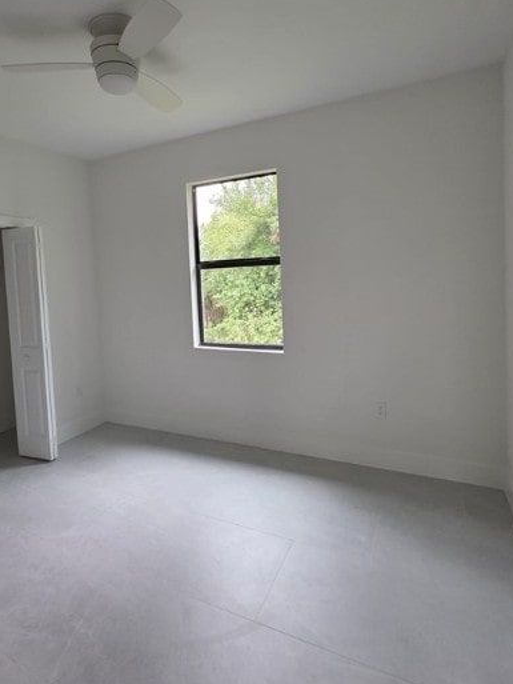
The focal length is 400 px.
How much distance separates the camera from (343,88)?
2.64 m

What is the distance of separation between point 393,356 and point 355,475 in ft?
2.97

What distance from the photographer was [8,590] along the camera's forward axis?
6.65ft

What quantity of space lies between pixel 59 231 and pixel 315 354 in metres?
2.60

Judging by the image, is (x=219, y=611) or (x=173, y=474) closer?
(x=219, y=611)

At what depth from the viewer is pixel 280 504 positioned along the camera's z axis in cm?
279

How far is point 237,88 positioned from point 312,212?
1059 mm

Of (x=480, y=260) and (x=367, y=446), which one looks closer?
(x=480, y=260)

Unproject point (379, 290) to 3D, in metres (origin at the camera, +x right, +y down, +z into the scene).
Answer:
(0.87, -0.41, 3.03)

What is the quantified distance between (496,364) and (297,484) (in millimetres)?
1542

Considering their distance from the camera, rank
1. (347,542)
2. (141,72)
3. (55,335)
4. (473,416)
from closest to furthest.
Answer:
(141,72), (347,542), (473,416), (55,335)

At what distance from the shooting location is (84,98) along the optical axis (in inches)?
91.5

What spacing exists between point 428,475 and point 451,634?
133cm

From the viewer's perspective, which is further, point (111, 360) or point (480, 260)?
point (111, 360)

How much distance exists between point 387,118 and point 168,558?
123 inches

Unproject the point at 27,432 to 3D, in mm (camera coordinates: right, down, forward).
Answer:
(-2022, 770, 3420)

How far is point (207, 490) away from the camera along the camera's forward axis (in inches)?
116

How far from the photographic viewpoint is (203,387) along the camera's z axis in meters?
3.75

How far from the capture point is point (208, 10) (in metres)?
1.64

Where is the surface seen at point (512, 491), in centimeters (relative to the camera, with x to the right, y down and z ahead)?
(153, 87, 279)

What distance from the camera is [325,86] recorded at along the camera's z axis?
2.57 meters

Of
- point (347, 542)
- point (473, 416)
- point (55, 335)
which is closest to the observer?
point (347, 542)

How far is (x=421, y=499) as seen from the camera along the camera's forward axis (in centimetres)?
286
